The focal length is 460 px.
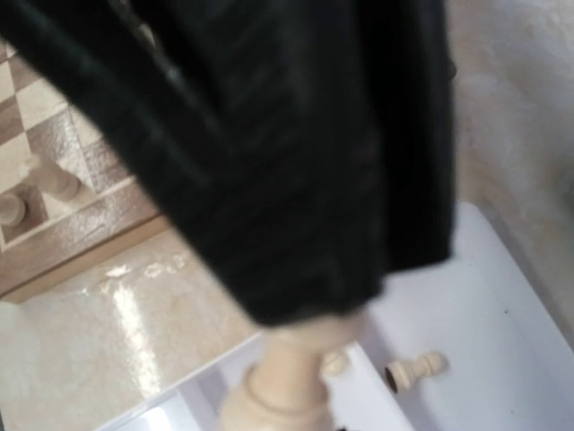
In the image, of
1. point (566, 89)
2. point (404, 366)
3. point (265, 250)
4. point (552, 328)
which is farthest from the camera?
point (566, 89)

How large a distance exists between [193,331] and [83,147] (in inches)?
4.61

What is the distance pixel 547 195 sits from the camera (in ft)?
0.78

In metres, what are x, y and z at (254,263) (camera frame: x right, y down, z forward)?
(-0.003, 0.004, 0.041)

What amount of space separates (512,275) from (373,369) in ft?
0.26

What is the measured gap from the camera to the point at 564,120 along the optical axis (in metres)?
0.25

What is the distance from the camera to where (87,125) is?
0.796 ft

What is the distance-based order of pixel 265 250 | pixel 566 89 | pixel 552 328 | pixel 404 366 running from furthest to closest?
pixel 566 89
pixel 404 366
pixel 552 328
pixel 265 250

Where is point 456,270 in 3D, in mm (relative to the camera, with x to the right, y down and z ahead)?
(92, 29, 231)

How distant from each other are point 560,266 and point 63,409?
28.7 centimetres

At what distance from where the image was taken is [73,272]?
240mm

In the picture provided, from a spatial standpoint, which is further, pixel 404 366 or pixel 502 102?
pixel 502 102

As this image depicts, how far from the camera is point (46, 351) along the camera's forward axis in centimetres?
23.8

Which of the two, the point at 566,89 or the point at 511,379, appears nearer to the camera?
the point at 511,379

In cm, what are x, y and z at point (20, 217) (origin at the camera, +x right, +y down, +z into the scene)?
(-14.3, 0.1, 23.0)

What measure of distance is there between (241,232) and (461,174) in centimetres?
23.1

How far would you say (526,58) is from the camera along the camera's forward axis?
261mm

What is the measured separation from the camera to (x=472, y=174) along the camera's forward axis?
245 millimetres

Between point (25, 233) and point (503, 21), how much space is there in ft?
1.04

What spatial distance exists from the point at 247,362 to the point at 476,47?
0.23 metres

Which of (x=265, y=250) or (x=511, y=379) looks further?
(x=511, y=379)

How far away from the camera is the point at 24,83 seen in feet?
0.83

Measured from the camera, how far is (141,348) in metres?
0.23
